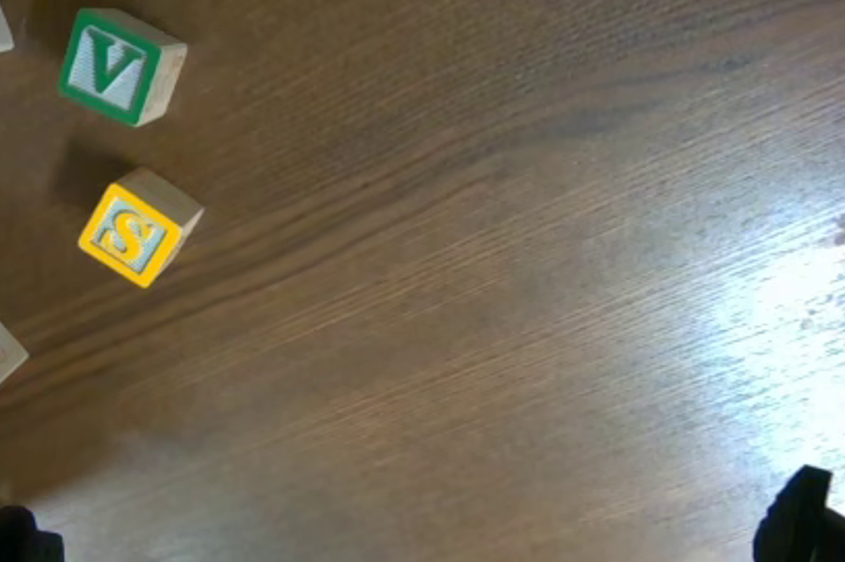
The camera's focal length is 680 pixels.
Q: If someone viewed this photo upside down, would the green-faced cube at (123, 57) look lower than the yellow-faced cube at (146, 214) to them?
A: Yes.
Q: If you crop this photo a little at a time from the bottom edge, which of the yellow-faced cube at (146, 214) or the green-faced cube at (123, 57) gets cut off first?
A: The yellow-faced cube.
